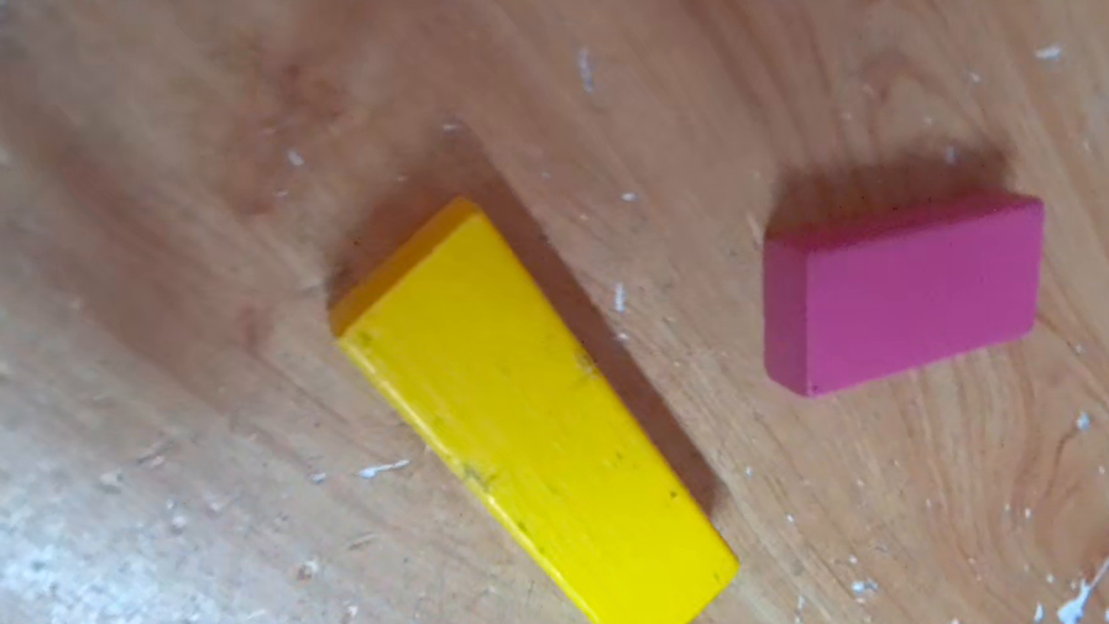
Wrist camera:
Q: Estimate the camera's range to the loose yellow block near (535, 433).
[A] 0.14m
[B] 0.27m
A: [A] 0.14m
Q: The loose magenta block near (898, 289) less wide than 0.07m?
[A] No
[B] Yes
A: [B] Yes
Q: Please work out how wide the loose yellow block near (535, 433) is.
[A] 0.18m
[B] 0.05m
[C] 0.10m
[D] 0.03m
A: [D] 0.03m
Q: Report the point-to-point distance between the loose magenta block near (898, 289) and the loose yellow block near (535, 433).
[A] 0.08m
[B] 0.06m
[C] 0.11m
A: [A] 0.08m
